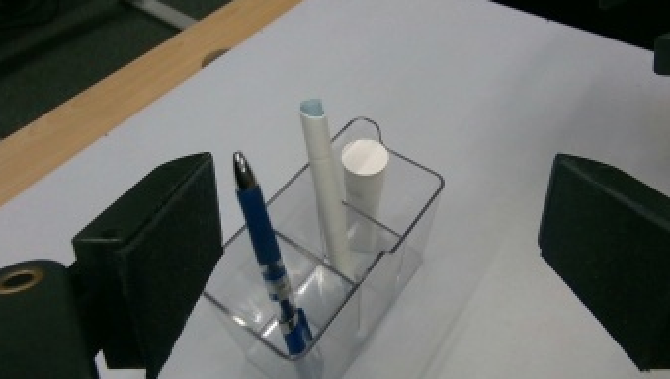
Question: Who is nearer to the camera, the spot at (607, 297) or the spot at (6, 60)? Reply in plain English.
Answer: In the comparison between the spot at (607, 297) and the spot at (6, 60), the closer to the camera is the spot at (607, 297).

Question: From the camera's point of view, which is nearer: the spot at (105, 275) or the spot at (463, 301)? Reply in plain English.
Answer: Depth-wise, of the spot at (105, 275) and the spot at (463, 301), the nearer is the spot at (105, 275).

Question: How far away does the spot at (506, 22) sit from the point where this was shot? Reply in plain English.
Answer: The photo places the spot at (506, 22) at a depth of 472 millimetres.

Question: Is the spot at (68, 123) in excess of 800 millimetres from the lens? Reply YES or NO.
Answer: NO

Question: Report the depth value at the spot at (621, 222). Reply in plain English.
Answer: The z-distance from the camera to the spot at (621, 222) is 78 millimetres.

